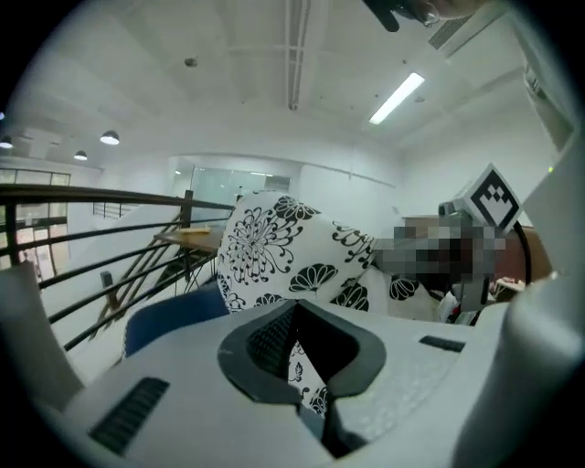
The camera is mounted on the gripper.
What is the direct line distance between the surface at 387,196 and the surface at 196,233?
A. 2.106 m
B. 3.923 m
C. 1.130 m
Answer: B. 3.923 m
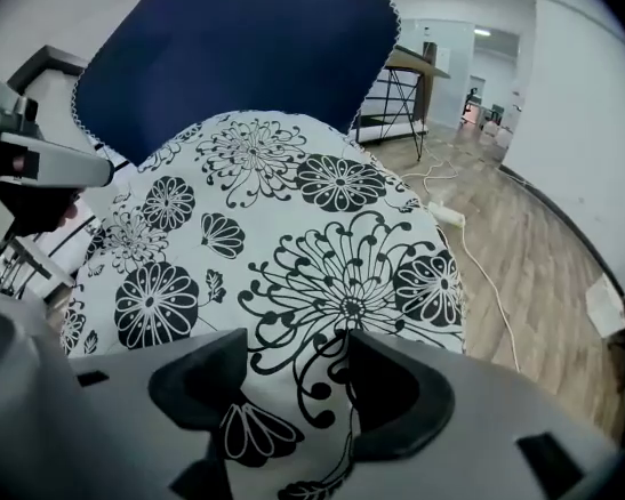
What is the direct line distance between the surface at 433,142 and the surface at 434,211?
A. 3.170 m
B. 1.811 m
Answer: B. 1.811 m
